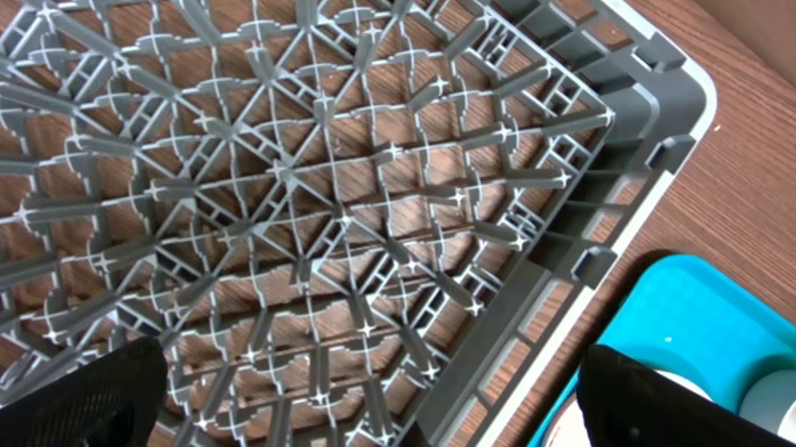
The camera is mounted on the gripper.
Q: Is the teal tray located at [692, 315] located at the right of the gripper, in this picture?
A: Yes.
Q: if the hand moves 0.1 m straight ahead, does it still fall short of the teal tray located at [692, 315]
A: Yes.
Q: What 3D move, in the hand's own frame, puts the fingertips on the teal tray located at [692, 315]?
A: 0.307 m right, 0.202 m down, 0.255 m forward.
